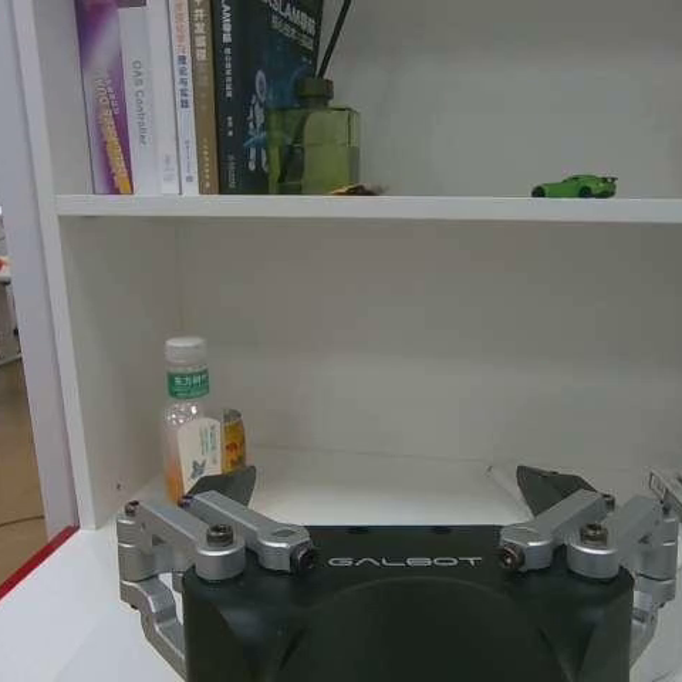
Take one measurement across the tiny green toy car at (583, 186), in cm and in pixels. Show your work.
Real size ≈ 7.4 cm
Opposite edges: (537, 185), (616, 187)
Size in pixels = √((616 − 537)² + (187 − 185)²) = 79 px
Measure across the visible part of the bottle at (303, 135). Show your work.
Real size ≈ 9.5 cm
Opposite edges: (267, 135), (358, 135)
Size in pixels = 358 − 267 = 91 px
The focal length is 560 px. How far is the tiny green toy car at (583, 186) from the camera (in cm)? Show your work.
Distance = focal length × real size / size in pixels = 560 × 7.4 / 79 = 52.5 cm
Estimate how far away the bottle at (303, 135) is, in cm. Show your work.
Distance = focal length × real size / size in pixels = 560 × 9.5 / 91 = 58.5 cm
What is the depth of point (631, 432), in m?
0.72
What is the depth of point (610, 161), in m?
0.65
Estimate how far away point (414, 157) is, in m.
0.68
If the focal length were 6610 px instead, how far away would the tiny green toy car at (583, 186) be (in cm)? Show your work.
Distance = focal length × real size / size in pixels = 6610 × 7.4 / 79 = 619.2 cm
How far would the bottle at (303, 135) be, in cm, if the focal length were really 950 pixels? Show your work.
Distance = focal length × real size / size in pixels = 950 × 9.5 / 91 = 99.2 cm
